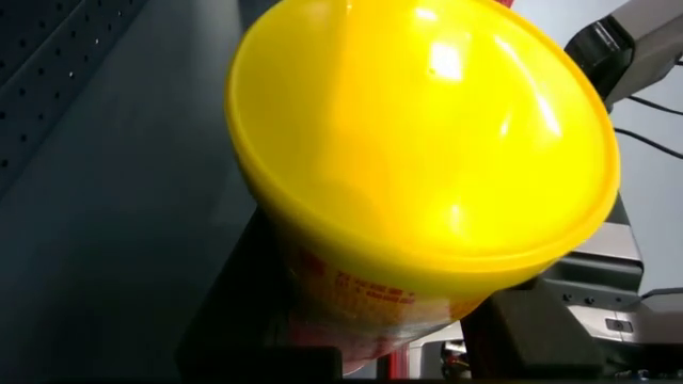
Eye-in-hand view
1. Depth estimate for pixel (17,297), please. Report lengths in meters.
0.23 meters
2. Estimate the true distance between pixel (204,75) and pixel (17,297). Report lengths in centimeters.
24 centimeters
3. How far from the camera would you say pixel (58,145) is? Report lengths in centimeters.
29 centimeters
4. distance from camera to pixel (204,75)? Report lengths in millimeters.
355 millimeters
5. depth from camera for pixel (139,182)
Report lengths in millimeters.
281 millimeters
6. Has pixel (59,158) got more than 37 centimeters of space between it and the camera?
Nope
